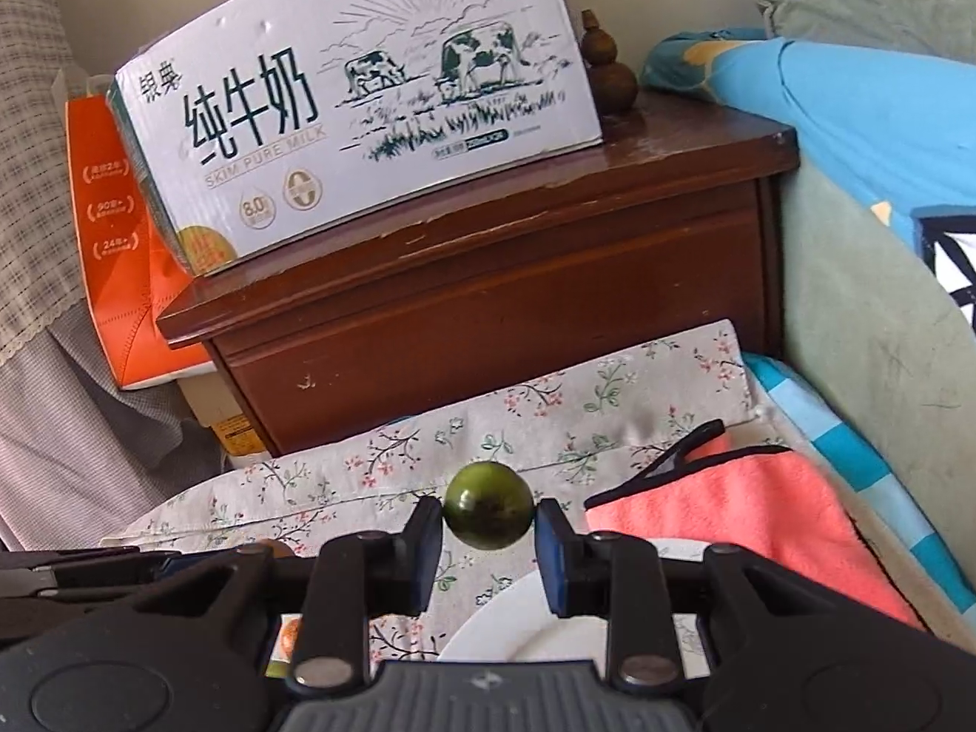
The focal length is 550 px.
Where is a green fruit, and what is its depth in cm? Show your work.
Position in the image: (486, 502)
Opposite edges: (488, 461), (488, 550)
Apparent size = 550 - 461 = 89 px
Physical size ≈ 2.3 cm
Distance = focal length × physical size / apparent size = 550 × 2.3 / 89 = 14.2 cm
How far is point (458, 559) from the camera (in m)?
0.333
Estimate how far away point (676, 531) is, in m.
0.278
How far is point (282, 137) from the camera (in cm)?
36.7
